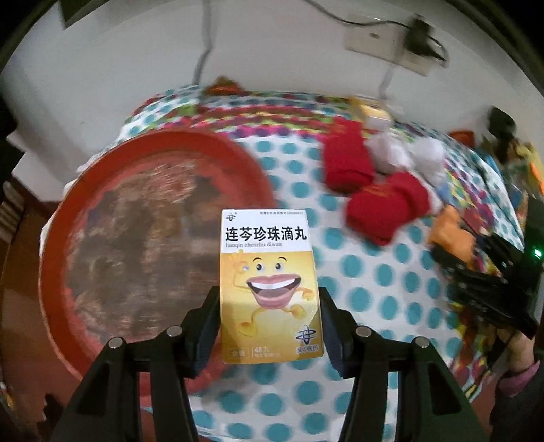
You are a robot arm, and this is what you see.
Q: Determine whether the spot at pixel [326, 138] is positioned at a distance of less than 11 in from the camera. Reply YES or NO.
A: YES.
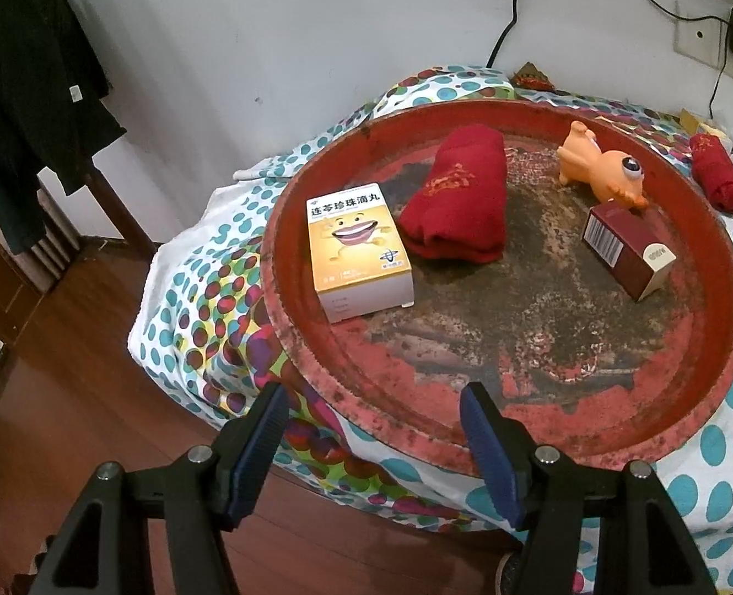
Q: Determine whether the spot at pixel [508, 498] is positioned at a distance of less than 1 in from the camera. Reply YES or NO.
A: NO.
